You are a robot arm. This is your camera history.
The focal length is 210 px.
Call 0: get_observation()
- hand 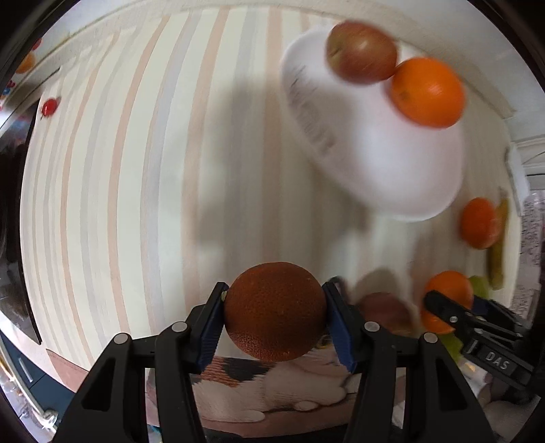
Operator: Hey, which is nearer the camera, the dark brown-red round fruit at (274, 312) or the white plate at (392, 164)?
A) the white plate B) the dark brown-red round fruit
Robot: B) the dark brown-red round fruit
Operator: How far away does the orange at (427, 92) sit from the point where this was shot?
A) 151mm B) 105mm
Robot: B) 105mm
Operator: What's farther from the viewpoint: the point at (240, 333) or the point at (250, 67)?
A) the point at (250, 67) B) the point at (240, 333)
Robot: A) the point at (250, 67)
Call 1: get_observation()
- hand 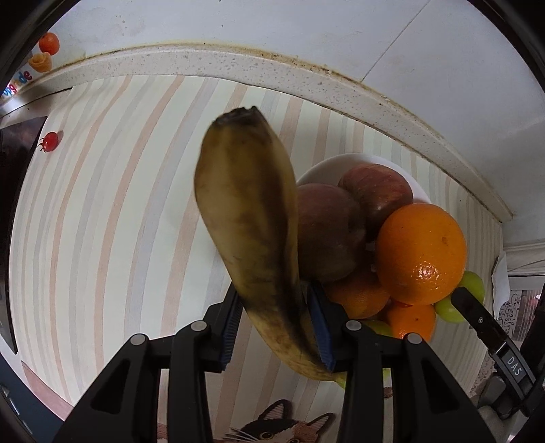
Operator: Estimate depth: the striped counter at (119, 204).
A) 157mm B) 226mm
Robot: A) 157mm
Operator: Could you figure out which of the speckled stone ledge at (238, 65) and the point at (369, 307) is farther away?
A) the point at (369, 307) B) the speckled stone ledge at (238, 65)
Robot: B) the speckled stone ledge at (238, 65)
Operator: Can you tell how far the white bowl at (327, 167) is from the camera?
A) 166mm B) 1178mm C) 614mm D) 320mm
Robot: A) 166mm
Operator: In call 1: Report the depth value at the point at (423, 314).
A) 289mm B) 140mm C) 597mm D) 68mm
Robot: B) 140mm
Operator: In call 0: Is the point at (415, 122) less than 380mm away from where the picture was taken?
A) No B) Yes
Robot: B) Yes
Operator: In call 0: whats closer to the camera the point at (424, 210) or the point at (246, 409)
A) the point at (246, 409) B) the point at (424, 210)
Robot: B) the point at (424, 210)
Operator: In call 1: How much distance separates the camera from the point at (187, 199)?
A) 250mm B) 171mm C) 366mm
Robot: B) 171mm
